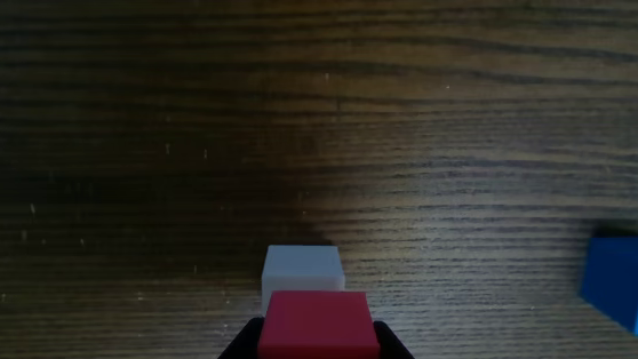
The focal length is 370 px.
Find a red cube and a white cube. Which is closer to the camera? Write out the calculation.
Red cube: at (318, 344), depth ≈ 8.0 cm
White cube: at (301, 269), depth ≈ 11.9 cm
Depths: 8.0 < 11.9
Closer to the camera: red cube
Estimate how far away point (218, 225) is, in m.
0.136
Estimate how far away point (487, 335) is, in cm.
15.2
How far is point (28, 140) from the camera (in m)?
0.126
